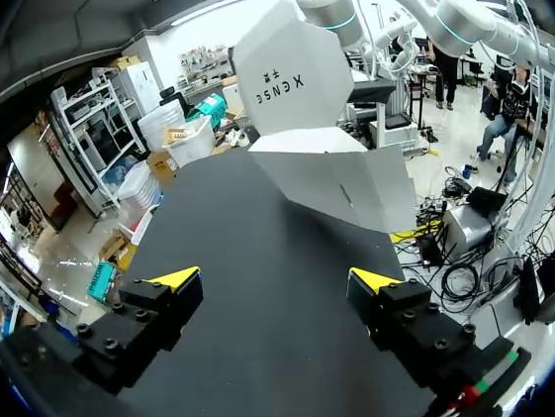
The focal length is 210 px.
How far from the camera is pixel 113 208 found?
8.284ft

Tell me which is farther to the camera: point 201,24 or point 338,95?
point 201,24

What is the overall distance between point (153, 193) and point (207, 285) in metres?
1.863

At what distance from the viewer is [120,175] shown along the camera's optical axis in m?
2.641

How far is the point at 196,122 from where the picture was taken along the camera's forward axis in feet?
4.748

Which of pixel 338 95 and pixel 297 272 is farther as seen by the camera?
pixel 297 272

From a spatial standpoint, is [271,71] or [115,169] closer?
[271,71]

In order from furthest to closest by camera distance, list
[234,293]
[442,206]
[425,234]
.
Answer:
[442,206] > [425,234] > [234,293]

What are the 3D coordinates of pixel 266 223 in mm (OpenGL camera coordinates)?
(-25, -35, -486)

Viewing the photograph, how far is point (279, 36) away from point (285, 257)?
37.4 centimetres

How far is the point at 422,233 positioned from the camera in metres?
1.045

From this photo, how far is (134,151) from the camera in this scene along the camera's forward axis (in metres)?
3.065

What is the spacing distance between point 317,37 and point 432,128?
278.1cm

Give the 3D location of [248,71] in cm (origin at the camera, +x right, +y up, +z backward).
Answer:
(-4.6, 21.5, -27.8)

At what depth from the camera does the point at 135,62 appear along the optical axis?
2817 millimetres

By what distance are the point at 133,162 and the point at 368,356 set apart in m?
3.856

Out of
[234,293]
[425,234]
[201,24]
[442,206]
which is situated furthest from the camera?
[201,24]

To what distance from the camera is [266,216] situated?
0.503 metres

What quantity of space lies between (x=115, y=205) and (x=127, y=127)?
4.937ft

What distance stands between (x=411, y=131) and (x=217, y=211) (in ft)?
5.997

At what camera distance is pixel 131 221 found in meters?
1.825

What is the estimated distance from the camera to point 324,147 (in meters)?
0.213

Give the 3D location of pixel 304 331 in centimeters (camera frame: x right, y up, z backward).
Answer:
(4.3, -19.8, -29.4)
